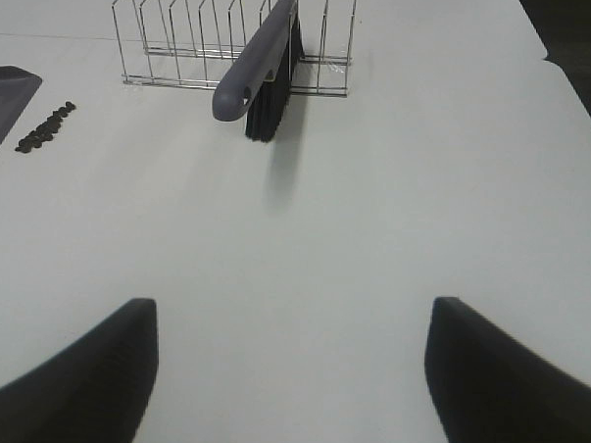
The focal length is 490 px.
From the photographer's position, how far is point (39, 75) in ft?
2.133

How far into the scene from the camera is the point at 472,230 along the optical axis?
475mm

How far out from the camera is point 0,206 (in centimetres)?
48.9

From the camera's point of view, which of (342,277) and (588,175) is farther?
(588,175)

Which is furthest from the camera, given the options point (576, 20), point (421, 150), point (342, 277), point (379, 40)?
point (576, 20)

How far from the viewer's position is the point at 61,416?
2.86 inches

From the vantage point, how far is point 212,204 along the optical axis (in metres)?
0.496

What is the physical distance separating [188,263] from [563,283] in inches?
12.96

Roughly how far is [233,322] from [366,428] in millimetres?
129

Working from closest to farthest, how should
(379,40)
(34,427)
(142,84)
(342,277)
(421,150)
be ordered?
(34,427)
(342,277)
(421,150)
(142,84)
(379,40)

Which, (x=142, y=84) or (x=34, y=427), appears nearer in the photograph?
(x=34, y=427)

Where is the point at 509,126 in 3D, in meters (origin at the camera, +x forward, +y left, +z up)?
(0.588, -0.255, 0.113)

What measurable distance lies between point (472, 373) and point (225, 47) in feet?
2.284

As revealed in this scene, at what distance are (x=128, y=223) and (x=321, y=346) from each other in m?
0.223

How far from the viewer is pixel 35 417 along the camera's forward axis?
0.229ft

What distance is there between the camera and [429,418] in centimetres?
35.4

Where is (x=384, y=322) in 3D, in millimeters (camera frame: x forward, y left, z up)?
(406, -73, -83)

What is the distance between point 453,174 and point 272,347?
27.8cm

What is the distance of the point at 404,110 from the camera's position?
0.611 metres

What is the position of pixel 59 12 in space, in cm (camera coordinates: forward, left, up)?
(78.4, 38.1, 33.8)

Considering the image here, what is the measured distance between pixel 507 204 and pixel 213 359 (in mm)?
325

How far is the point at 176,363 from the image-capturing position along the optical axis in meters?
0.380

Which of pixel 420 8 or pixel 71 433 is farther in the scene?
pixel 420 8
